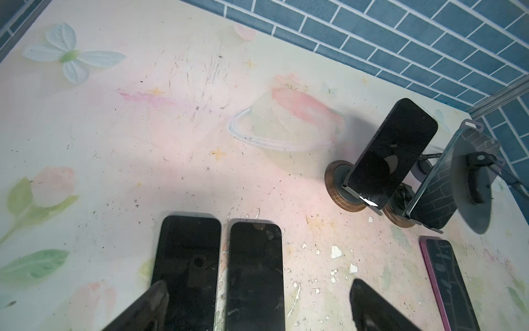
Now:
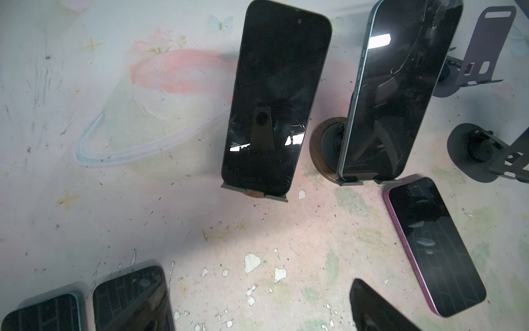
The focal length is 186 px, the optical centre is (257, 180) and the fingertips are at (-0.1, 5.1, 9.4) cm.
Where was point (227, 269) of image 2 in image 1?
[319, 249]
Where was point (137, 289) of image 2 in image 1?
[265, 237]
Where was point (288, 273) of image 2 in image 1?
[359, 270]
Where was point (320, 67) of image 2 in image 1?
[422, 149]
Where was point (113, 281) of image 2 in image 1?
[247, 223]
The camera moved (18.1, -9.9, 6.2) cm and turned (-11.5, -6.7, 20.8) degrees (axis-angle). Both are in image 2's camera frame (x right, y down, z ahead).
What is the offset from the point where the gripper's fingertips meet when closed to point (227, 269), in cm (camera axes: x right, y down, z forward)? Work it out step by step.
In image 1: (319, 249)
Lens distortion: small
Corrected for the turn = (319, 249) rotated by (11.5, 6.7, -20.8) degrees = (355, 182)
Parallax in x = 355 − 227 = 128 px
Pixels from centre = 355 − 257 = 98 px
Depth = (focal length × move right − pixels from centre × move ahead) ÷ parallax = (186 × 18.1 − 98 × 6.2) ÷ 128 = (3366.6 − 607.6) ÷ 128 = 2759 ÷ 128 = 21.6 cm
Right of the camera ≈ -3.5 cm
Down from the camera ≈ 9.5 cm
From the fingertips = (right, down, depth) − fingertips = (-3.5, 9.5, 21.6) − (-0.1, 5.1, 9.4) = (-3.4, 4.4, 12.2) cm
Would closing now pinch that exact spot? no
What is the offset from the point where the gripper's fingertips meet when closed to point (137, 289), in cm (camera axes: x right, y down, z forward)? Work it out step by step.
In image 1: (265, 237)
Lens distortion: small
Corrected for the turn = (265, 237) rotated by (11.5, 6.7, -20.8) degrees = (299, 189)
Parallax in x = 299 − 137 = 162 px
Pixels from centre = 299 − 257 = 42 px
Depth = (focal length × move right − pixels from centre × move ahead) ÷ parallax = (186 × 18.1 − 42 × 6.2) ÷ 162 = (3366.6 − 260.4) ÷ 162 = 3106.2 ÷ 162 = 19.2 cm
Right of the camera ≈ -12.4 cm
Down from the camera ≈ 10.4 cm
From the fingertips = (right, down, depth) − fingertips = (-12.4, 10.4, 19.2) − (-0.1, 5.1, 9.4) = (-12.3, 5.3, 9.8) cm
Would closing now pinch that exact spot? no
